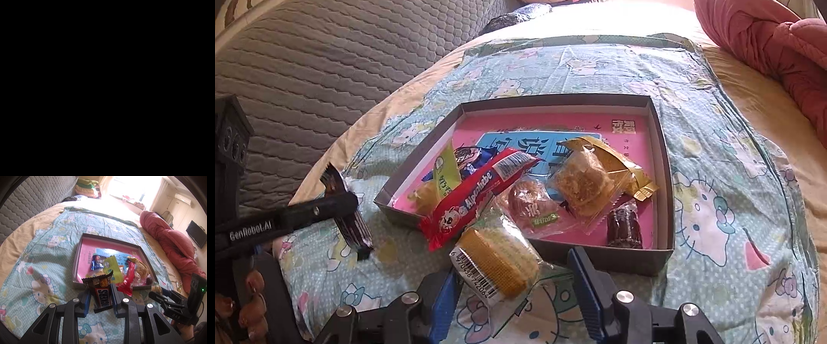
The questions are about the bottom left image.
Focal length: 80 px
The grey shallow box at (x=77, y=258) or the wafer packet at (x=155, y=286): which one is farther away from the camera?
grey shallow box
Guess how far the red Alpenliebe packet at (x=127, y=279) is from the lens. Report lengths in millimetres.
191
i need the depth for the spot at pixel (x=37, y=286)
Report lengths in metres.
0.147
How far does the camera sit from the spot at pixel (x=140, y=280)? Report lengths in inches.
9.3
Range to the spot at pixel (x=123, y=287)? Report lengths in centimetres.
18.2
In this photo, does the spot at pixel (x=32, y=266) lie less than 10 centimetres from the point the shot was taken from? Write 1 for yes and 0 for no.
0
